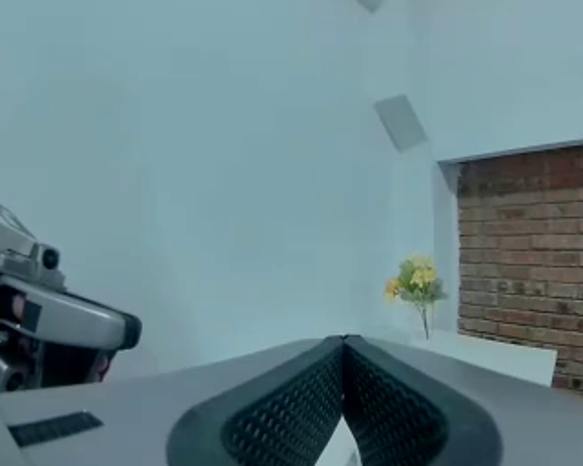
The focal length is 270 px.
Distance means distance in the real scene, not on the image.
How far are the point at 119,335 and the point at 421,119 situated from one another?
1036 mm

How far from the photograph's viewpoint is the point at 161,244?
56.3 centimetres

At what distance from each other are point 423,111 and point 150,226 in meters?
0.953

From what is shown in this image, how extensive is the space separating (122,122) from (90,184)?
0.445ft

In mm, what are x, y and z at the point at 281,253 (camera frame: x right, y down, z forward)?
(-27, 55, 734)

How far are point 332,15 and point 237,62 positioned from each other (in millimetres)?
482

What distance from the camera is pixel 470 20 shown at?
2.451ft

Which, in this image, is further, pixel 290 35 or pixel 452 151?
pixel 452 151

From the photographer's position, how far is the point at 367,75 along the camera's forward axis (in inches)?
36.18

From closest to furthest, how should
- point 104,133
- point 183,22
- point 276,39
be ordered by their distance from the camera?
point 104,133, point 183,22, point 276,39

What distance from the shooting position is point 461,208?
3.295ft

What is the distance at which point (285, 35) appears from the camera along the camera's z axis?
697mm

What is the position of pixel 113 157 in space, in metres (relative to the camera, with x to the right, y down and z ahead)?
(-0.351, -0.136, 0.495)

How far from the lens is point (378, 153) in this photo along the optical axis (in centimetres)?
95.7

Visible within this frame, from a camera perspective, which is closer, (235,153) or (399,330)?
(235,153)

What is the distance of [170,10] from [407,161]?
0.921 meters

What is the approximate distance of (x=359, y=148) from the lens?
901 millimetres

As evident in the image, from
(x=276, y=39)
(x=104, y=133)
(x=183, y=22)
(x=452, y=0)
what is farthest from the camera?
(x=452, y=0)

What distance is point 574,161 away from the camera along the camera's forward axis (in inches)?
24.50

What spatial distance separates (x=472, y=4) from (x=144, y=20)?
1.184 m

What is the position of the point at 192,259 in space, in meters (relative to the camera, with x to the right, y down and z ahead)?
(-0.215, 0.059, 0.603)

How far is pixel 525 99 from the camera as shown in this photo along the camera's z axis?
64.6cm

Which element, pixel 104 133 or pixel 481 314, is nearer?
pixel 104 133
